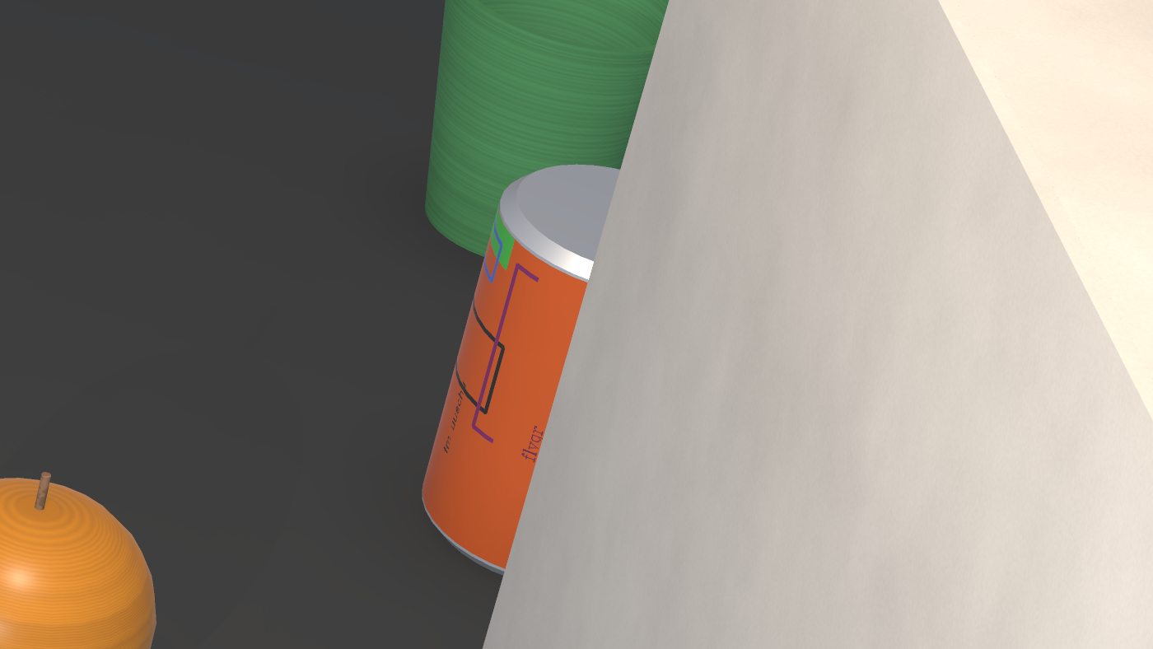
Query: how about the cup at [530, 98], is it farther than 530 mm from the camera
True or false?
Result: true
Query: Which of these is closer to the viewer: the point at [19, 609] or the point at [562, 185]?
Result: the point at [19, 609]
Query: Quick one: depth of the point at [64, 366]?
Result: 1110 mm
